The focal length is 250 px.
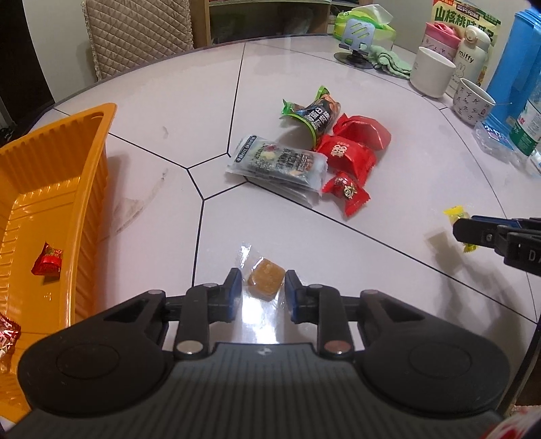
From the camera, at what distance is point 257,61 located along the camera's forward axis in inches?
15.87

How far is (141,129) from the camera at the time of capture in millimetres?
280

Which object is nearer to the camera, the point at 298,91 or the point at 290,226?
the point at 290,226

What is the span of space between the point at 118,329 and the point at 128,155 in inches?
9.50

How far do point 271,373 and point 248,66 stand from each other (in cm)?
45.1

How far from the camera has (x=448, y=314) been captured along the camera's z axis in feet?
0.532

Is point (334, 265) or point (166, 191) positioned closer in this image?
point (334, 265)

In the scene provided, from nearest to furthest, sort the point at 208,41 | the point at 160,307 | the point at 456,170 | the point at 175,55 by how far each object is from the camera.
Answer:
the point at 160,307 < the point at 456,170 < the point at 175,55 < the point at 208,41

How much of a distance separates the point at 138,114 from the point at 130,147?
7.1cm

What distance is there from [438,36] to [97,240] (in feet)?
2.245

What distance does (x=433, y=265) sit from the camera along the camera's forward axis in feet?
0.620

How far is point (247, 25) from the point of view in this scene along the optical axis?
1.107 m

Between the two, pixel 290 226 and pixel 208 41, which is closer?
pixel 290 226

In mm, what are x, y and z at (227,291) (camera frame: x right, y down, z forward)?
(-17, 36, 112)

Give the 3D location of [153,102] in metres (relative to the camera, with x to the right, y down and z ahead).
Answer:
(-0.161, -0.163, 0.318)

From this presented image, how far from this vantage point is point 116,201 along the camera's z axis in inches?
8.51

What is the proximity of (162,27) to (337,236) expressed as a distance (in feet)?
3.485

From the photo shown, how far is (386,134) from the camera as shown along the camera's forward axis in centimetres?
25.5

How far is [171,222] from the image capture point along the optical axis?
0.677 ft

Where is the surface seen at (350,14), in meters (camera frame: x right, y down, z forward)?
(0.224, -0.517, 0.472)

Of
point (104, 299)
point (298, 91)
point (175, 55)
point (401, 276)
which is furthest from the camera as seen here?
point (175, 55)

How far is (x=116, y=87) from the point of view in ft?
1.174

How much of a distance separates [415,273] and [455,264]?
0.055 meters
